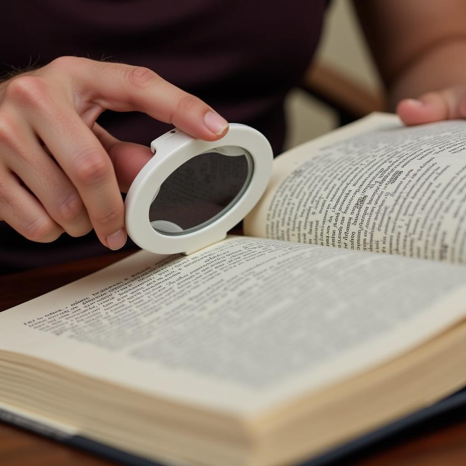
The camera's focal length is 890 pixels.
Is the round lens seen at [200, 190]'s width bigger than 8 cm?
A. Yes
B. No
B
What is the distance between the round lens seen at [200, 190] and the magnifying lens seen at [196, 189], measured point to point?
0.5 cm
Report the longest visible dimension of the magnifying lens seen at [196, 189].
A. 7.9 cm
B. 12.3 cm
A
